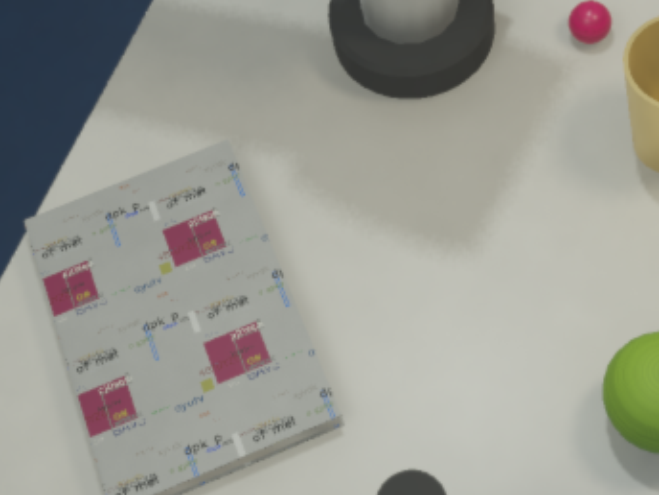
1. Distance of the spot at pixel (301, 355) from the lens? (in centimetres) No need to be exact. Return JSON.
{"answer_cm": 82}
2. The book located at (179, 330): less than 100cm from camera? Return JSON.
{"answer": true}
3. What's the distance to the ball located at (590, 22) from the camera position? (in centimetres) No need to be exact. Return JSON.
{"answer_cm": 89}
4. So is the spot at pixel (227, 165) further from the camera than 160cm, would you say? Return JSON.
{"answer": false}
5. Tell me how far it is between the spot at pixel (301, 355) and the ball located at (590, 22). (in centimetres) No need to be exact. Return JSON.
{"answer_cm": 30}
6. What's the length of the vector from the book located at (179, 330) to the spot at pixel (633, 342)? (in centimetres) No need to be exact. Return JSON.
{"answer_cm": 28}
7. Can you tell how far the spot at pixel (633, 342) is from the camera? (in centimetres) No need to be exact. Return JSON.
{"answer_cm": 76}
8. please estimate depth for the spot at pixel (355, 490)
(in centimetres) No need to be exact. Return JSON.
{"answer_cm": 79}
